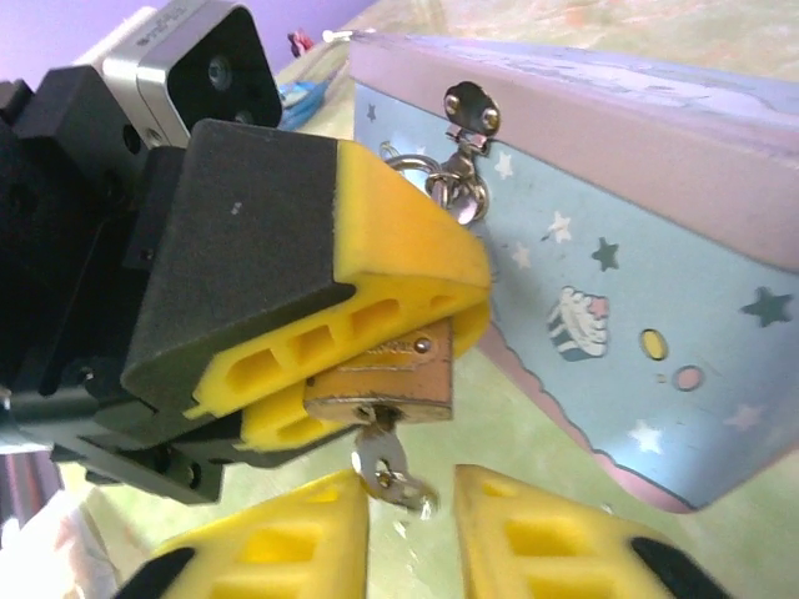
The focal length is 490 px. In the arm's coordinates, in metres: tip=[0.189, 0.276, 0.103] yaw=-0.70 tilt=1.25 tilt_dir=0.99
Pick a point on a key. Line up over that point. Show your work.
Key: at (390, 472)
Going straight down, the gripper lands at: (412, 490)
Error right in the picture: about -0.003 m
Error up in the picture: about 0.002 m
Picture right, in the arm's axes = (cos(yaw), sin(yaw)) = (cos(-0.70), sin(-0.70)) = (0.765, -0.644)
Picture up, in the arm's axes = (-sin(yaw), cos(yaw)) = (0.644, 0.765)
Move = error right * picture right + error up * picture up = -0.003 * (0.765, -0.644) + 0.002 * (0.644, 0.765) = (-0.001, 0.003) m
New position = tip + move = (0.189, 0.276) + (-0.001, 0.003) = (0.188, 0.279) m
Distance to move = sqrt((-0.001)^2 + 0.003^2) = 0.003 m
Lined up already (within 0.02 m)? 0.003 < 0.02, so yes
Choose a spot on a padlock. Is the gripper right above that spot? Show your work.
Padlock: at (381, 384)
Going straight down, the gripper lands at: (412, 490)
Error right in the picture: about -0.001 m
Error up in the picture: about 0.015 m
Picture right, in the arm's axes = (cos(yaw), sin(yaw)) = (cos(-0.70), sin(-0.70)) = (0.765, -0.644)
Picture up, in the arm's axes = (-sin(yaw), cos(yaw)) = (0.644, 0.765)
Move = error right * picture right + error up * picture up = -0.001 * (0.765, -0.644) + 0.015 * (0.644, 0.765) = (0.009, 0.012) m
New position = tip + move = (0.189, 0.276) + (0.009, 0.012) = (0.198, 0.288) m
Distance to move = sqrt(0.009^2 + 0.012^2) = 0.015 m
Lined up (within 0.02 m)? 0.015 < 0.02, so yes
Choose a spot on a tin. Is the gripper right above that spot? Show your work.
Tin: at (599, 312)
Going straight down, the gripper lands at: (412, 490)
Error right in the picture: about 0.043 m
Error up in the picture: about 0.027 m
Picture right, in the arm's axes = (cos(yaw), sin(yaw)) = (cos(-0.70), sin(-0.70)) = (0.765, -0.644)
Picture up, in the arm's axes = (-sin(yaw), cos(yaw)) = (0.644, 0.765)
Move = error right * picture right + error up * picture up = 0.043 * (0.765, -0.644) + 0.027 * (0.644, 0.765) = (0.050, -0.007) m
New position = tip + move = (0.189, 0.276) + (0.050, -0.007) = (0.239, 0.269) m
Distance to move = sqrt(0.050^2 + (-0.007)^2) = 0.050 m
Lined up (within 0.02 m)? 0.050 >= 0.02, so no
